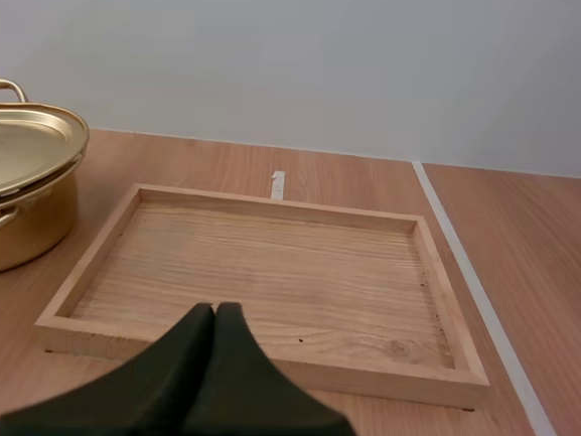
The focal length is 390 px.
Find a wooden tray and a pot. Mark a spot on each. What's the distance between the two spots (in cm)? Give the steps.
Wooden tray: at (342, 289), depth ≈ 28.6 cm
Pot: at (9, 156), depth ≈ 27.9 cm
Difference across the image ≈ 25.9 cm
Depth difference = 28.6 - 27.9 = 0.7 cm
Total distance = sqrt(difference across the image^2 + depth difference^2) = sqrt(25.9^2 + 0.7^2) = 25.9 cm
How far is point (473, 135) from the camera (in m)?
0.448
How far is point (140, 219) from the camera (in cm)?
33.7
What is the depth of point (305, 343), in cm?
24.7
